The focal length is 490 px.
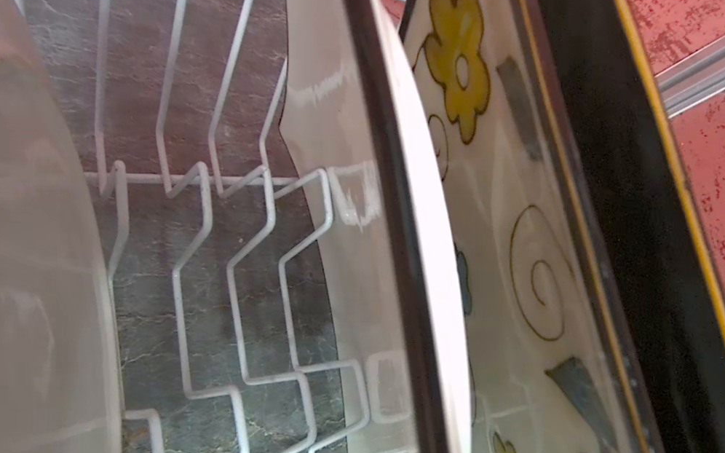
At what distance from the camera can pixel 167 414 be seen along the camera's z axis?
0.802 feet

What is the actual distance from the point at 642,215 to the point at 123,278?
0.745 feet

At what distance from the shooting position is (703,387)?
12.6 cm

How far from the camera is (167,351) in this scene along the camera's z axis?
9.96 inches

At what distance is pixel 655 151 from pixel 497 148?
52 millimetres

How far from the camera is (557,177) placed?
0.328ft

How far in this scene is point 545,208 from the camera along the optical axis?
0.11 m

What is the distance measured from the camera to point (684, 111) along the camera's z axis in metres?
0.47

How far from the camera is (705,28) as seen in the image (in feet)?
1.36

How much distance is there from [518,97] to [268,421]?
0.21 m

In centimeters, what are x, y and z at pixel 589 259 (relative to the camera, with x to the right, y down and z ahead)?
(4.6, 0.6, 9.3)

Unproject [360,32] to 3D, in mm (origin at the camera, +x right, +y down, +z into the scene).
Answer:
(1, -26, 72)

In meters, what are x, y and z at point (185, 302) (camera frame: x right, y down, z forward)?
(-0.085, 0.036, 0.263)

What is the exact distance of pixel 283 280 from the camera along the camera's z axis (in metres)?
0.29

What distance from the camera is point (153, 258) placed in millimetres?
262
